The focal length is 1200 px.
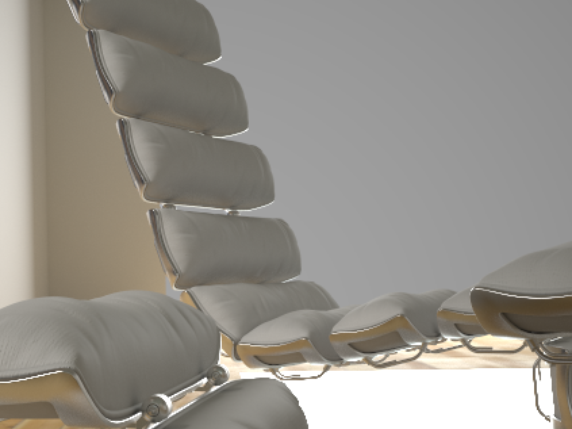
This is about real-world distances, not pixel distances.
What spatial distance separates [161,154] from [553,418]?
74cm

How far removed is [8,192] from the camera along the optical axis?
596 centimetres

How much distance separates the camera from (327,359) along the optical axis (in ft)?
6.18

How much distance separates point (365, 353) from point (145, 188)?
444 millimetres

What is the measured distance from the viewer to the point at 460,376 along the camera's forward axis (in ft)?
15.1

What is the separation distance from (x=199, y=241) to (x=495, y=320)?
97 centimetres

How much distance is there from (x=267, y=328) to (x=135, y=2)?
25.6 inches

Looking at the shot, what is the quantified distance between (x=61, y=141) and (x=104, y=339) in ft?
22.3

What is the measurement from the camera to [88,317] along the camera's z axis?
32.9 inches

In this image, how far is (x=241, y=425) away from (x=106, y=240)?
260 inches

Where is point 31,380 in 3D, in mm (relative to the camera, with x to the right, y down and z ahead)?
(-157, 103, 728)

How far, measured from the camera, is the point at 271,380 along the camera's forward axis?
1239 millimetres

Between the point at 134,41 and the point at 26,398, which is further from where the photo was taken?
the point at 134,41

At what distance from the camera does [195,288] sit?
6.27 ft

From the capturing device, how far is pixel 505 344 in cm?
654

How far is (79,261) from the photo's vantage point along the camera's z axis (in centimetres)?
744

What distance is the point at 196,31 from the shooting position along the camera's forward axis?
237cm

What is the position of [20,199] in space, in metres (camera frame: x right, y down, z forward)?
(-1.42, -0.08, 6.36)

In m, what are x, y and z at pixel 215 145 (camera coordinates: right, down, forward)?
(-0.13, -0.12, 2.18)
